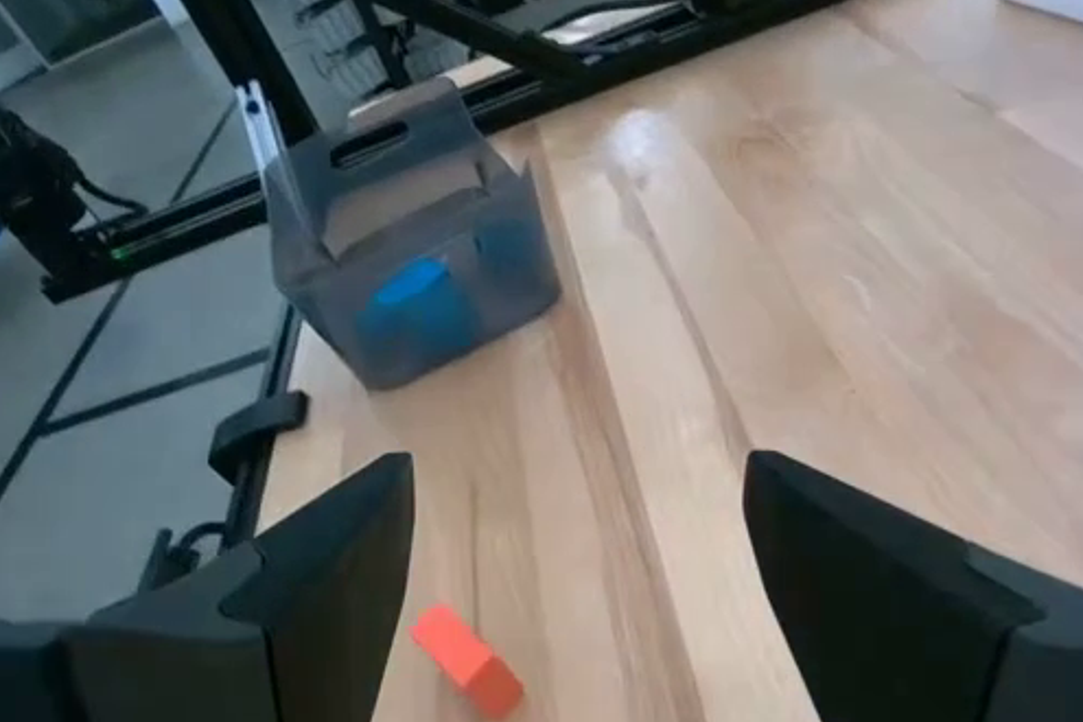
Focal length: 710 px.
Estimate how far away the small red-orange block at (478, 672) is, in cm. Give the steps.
Actual size ≈ 4.3 cm
Edge pixels: (423, 613), (511, 707)
Size in the image = √((511 - 423)² + (707 - 613)²) = 129 px
Distance from the camera = focal length × actual size / size in the image = 710 × 4.3 / 129 = 23.7 cm
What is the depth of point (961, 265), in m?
0.306
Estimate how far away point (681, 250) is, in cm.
38.3
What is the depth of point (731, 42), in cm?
54.2
